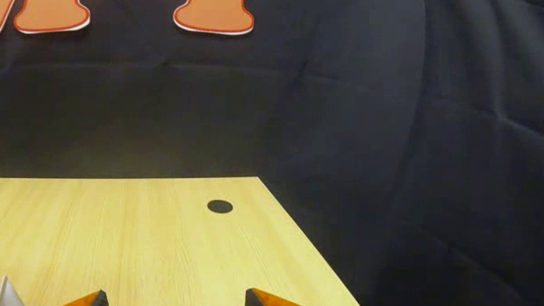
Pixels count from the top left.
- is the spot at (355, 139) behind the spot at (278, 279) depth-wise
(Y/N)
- Y.
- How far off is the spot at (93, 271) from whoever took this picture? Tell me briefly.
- Around 0.316 m.
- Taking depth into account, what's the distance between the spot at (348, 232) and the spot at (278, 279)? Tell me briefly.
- Looks like 0.368 m.
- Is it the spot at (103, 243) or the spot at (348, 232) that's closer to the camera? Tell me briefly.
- The spot at (103, 243), it seems.
